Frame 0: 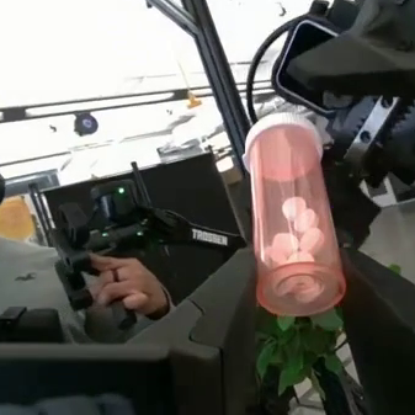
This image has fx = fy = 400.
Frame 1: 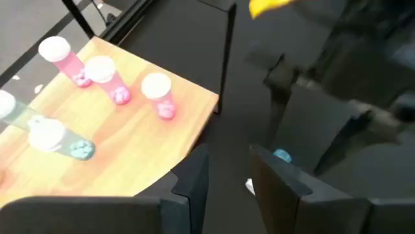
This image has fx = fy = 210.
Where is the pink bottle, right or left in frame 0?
right
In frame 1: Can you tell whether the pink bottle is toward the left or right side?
left
